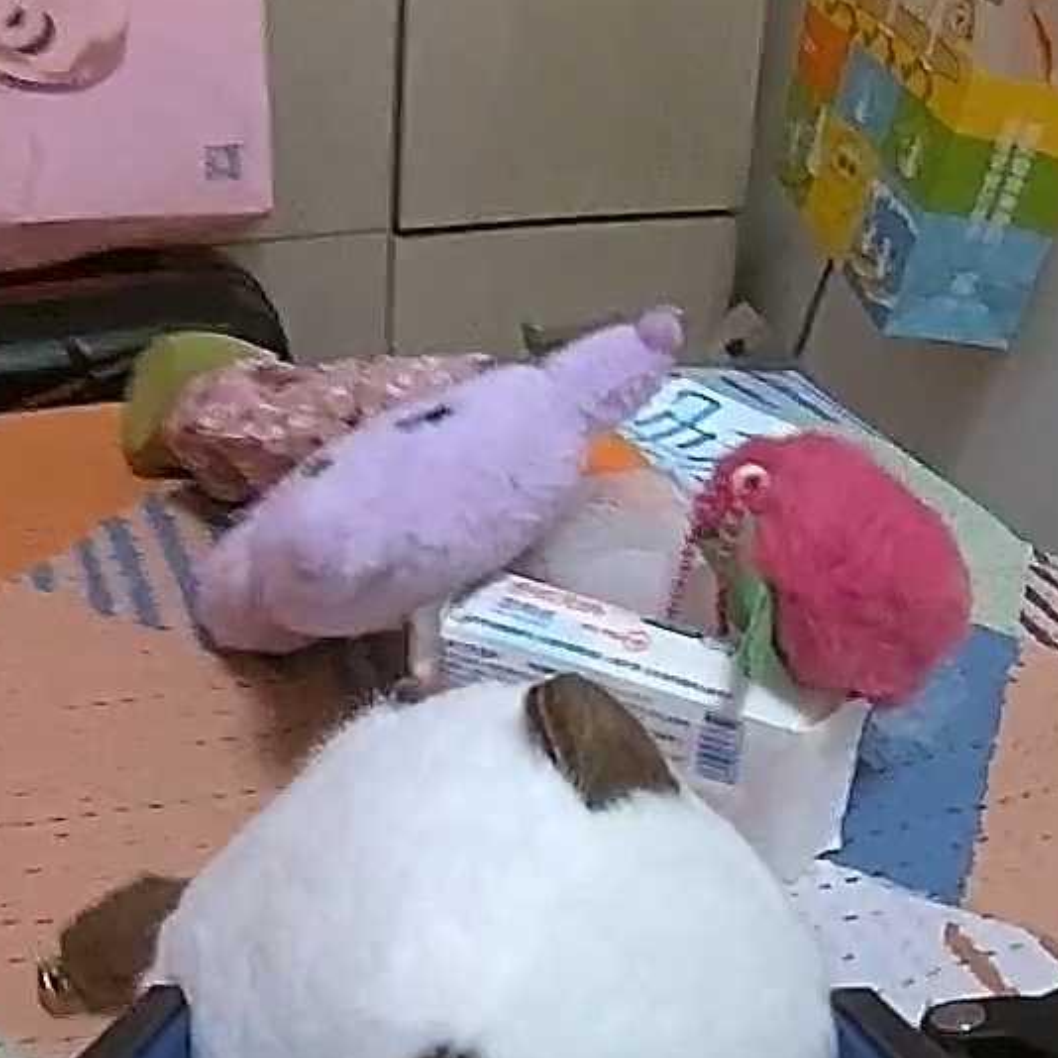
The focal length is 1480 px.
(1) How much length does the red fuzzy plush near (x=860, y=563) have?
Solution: 5.7 centimetres.
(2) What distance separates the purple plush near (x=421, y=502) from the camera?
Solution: 28.1 centimetres.
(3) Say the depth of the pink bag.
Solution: 90.4 centimetres.
